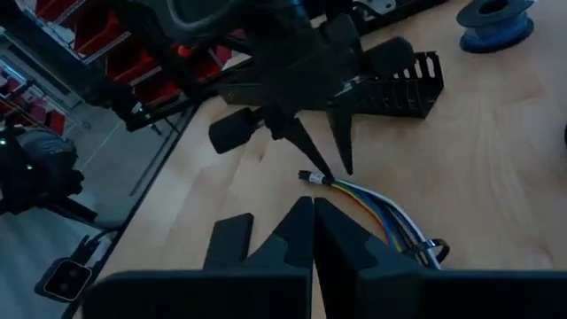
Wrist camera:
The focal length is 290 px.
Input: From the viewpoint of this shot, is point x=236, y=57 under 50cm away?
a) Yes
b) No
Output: b)
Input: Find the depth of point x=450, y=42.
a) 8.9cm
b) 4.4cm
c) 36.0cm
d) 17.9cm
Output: c)
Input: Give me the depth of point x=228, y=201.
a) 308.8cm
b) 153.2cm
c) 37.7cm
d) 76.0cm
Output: c)
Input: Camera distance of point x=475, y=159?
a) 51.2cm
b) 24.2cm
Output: b)
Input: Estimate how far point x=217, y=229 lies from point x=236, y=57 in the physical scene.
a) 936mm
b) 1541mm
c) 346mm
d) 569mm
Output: d)
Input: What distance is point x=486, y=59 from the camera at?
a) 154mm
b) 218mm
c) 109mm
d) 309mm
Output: d)
